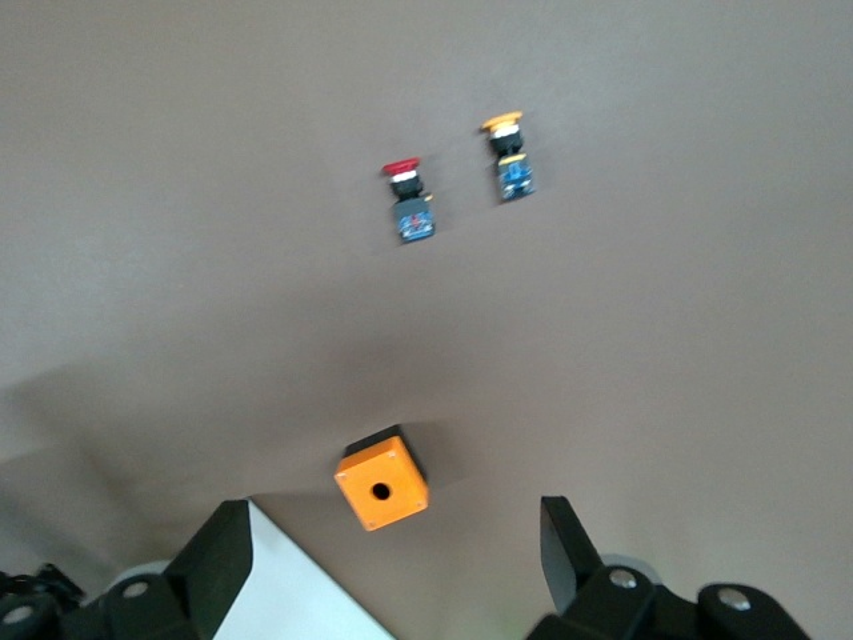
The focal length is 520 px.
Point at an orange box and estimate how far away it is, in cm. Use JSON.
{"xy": [381, 479], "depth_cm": 54.1}
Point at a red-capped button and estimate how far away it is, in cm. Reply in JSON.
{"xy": [408, 200], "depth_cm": 51.1}
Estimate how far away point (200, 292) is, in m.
0.561
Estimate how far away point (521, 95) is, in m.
0.503
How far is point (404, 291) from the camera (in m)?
0.555
